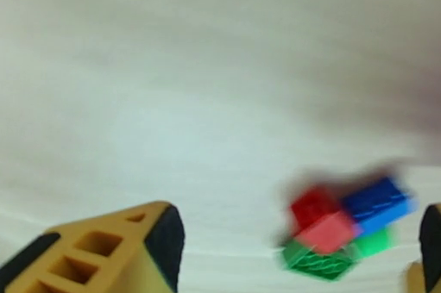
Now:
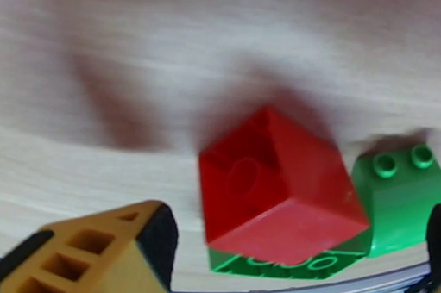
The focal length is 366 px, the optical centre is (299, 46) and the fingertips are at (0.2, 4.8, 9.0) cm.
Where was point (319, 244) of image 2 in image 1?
[338, 242]
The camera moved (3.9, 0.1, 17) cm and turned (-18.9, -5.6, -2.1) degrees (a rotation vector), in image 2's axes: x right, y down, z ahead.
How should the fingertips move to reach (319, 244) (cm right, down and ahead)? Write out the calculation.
Match in image 1: (338, 242)
Lens distortion: too large to triangulate
Depth ≈ 9.7 cm
Right of the camera ≈ 0.6 cm
Down from the camera ≈ 6.0 cm
Offset = (right, down, depth) − fingertips = (0.6, 6.0, 9.7) − (0.2, 4.8, 9.0) = (0.4, 1.2, 0.7) cm
Is that point where the fingertips would close? maybe
